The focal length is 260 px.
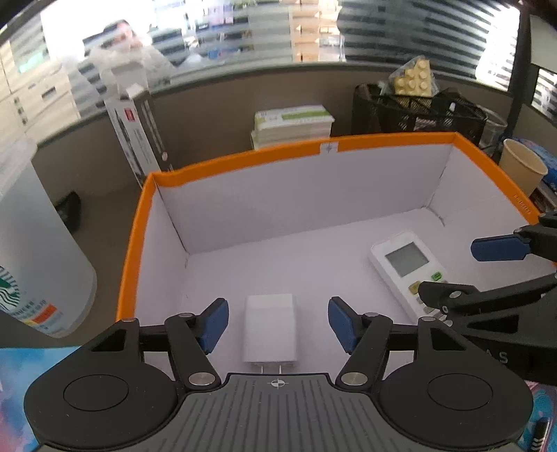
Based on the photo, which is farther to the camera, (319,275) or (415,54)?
(415,54)

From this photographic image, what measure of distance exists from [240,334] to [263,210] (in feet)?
0.352

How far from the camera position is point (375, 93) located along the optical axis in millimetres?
279

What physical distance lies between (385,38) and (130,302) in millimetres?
410

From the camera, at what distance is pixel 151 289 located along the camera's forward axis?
0.150 metres

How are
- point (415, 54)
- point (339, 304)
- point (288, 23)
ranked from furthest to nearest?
point (415, 54)
point (288, 23)
point (339, 304)

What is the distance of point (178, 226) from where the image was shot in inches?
8.72

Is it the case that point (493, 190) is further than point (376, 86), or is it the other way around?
point (376, 86)

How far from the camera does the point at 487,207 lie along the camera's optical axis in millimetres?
185

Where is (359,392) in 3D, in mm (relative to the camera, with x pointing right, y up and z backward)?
(20, -38, -55)

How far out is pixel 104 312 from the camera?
0.722ft

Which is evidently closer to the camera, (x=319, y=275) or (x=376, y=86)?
(x=319, y=275)

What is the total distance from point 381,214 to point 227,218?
163 mm

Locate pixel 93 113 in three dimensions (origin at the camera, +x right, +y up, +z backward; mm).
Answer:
(-259, 177, -261)

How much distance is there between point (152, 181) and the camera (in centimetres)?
17.9

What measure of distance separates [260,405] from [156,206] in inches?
6.79

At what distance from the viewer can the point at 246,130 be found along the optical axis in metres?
0.335

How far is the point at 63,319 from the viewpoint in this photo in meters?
0.188

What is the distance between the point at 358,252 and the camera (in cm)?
24.3

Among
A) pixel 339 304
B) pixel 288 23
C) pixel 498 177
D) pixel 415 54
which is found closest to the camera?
pixel 339 304

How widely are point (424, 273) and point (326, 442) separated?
0.200 metres

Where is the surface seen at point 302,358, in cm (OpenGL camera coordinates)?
(1.7, -9.0, -18.4)

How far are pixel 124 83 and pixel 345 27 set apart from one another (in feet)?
0.927
